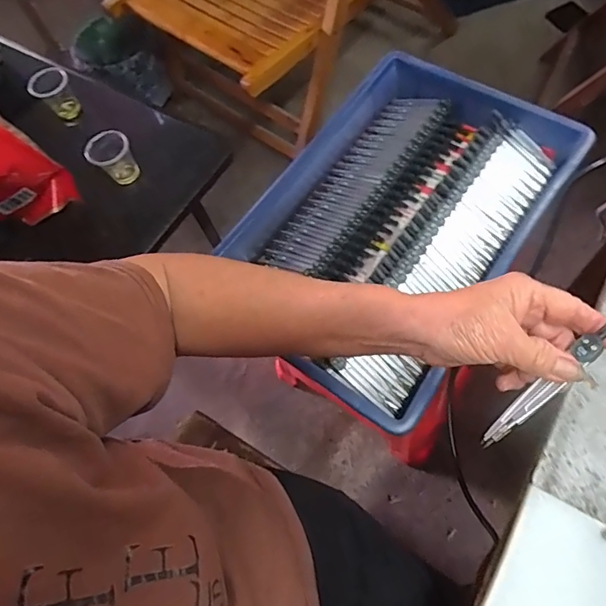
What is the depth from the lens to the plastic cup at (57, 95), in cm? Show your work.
Edge pixels: (33, 74), (82, 113)
Real span parallel to the image plane ≈ 9.0 cm
Span in pixels = sqrt((82 - 33)^2 + (113 - 74)^2) = 63 px
Focal length ≈ 470 px
Depth = focal length * real span / span in pixels = 470 * 9.0 / 63 = 67.1 cm
